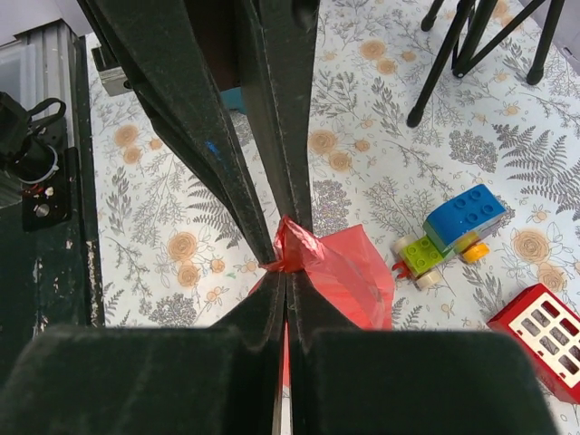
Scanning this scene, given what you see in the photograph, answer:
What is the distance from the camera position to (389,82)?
52.3 centimetres

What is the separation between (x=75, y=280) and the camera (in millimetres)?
474

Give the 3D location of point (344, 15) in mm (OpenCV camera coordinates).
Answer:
(90, -339, 583)

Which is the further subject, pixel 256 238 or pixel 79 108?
pixel 79 108

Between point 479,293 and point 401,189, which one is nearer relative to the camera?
point 479,293

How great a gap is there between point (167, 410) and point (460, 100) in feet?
1.843

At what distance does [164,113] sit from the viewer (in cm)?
13.4

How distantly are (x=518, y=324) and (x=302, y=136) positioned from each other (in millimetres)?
357

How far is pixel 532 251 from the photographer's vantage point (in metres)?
0.411

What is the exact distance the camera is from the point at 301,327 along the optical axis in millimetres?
80

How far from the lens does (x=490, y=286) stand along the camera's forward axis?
1.322 ft

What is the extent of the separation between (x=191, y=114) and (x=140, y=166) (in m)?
0.470

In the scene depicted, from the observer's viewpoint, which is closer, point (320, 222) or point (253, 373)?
point (253, 373)

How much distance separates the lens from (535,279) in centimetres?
39.9

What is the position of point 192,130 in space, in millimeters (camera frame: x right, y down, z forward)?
(-27, -26, 100)

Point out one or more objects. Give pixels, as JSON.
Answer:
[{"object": "bag", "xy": [353, 273]}]

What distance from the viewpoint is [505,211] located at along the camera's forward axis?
0.308 m

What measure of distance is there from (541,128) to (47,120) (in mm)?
725
